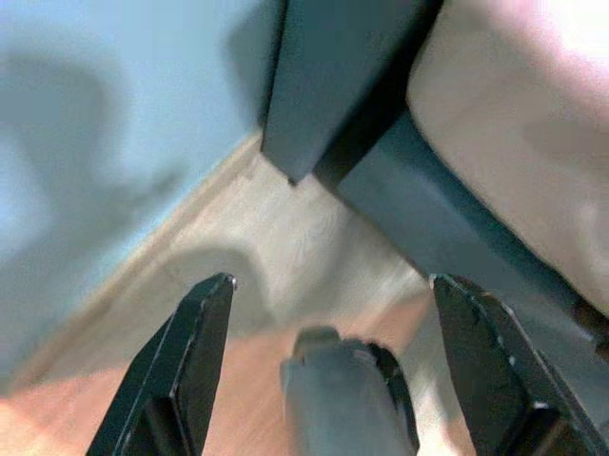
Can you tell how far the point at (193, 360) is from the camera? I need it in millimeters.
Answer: 77 millimeters
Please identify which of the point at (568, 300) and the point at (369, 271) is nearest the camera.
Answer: the point at (568, 300)
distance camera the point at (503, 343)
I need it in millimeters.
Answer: 76 millimeters
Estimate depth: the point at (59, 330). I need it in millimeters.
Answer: 513 millimeters
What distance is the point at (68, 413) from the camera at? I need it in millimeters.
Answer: 515 millimeters
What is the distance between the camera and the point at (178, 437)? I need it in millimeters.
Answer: 73 millimeters
